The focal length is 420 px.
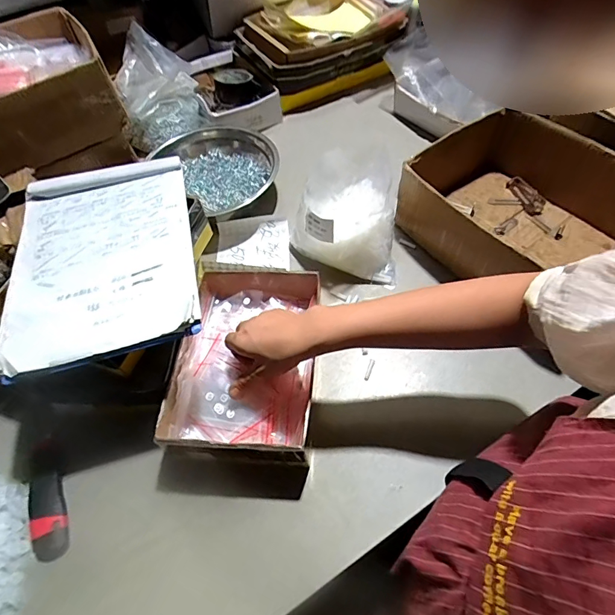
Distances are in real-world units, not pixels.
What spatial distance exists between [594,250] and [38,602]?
878mm

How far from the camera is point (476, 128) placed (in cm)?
69.9

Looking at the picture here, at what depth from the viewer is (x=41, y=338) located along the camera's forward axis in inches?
17.86

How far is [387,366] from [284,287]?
7.31 inches

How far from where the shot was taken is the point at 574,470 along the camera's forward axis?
0.247m

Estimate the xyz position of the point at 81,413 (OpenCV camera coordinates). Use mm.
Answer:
(-290, 135, 539)

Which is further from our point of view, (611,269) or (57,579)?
(57,579)

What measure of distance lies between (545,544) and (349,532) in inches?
11.24

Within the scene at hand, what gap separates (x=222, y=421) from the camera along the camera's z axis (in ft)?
1.721

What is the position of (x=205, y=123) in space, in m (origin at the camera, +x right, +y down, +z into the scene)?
(-0.206, -0.375, 0.838)

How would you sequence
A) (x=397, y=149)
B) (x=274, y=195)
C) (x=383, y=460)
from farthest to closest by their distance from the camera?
1. (x=397, y=149)
2. (x=274, y=195)
3. (x=383, y=460)

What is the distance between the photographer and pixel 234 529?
0.487m

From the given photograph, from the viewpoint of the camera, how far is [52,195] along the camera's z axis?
582 mm

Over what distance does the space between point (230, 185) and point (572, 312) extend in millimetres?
640

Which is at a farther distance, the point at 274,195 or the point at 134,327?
the point at 274,195

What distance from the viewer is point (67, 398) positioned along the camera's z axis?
0.531 m

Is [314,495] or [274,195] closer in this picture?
[314,495]

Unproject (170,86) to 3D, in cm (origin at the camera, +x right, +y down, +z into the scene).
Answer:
(-28.4, -45.8, 85.2)

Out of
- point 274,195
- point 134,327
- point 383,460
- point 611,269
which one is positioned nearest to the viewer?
point 611,269

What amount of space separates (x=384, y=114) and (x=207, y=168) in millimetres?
416

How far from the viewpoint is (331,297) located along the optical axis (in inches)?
25.49

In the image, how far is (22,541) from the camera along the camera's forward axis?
488 millimetres

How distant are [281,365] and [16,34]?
2.527 feet
